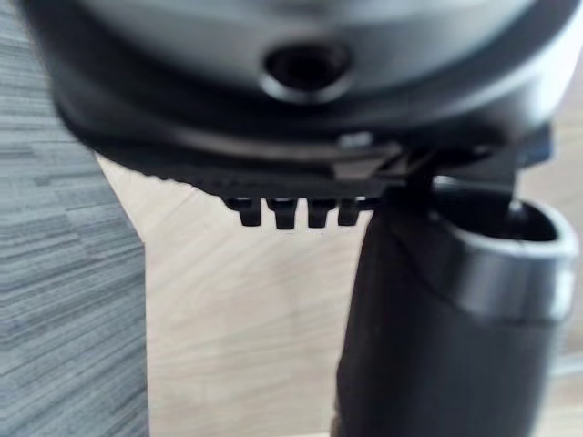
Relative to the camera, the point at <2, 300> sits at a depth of 44.8 centimeters.
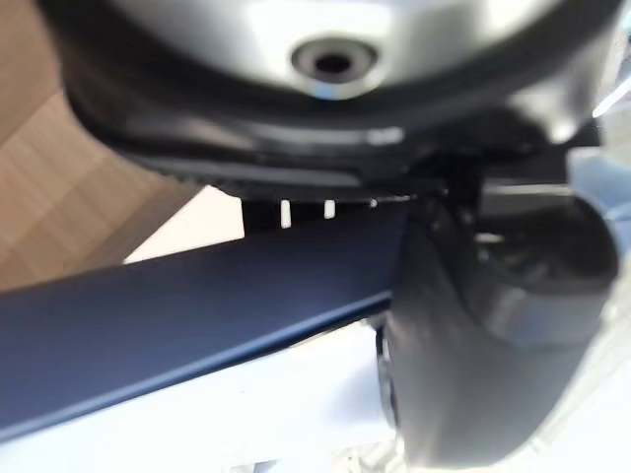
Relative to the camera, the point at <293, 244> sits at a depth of 8.3 centimeters.
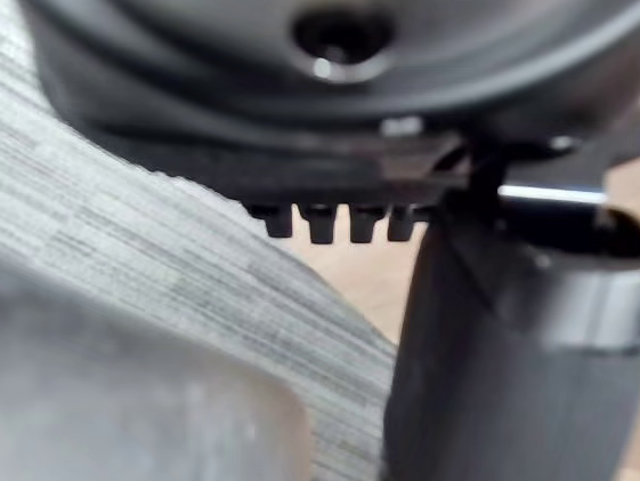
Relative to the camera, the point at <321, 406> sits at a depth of 48.9 centimeters.
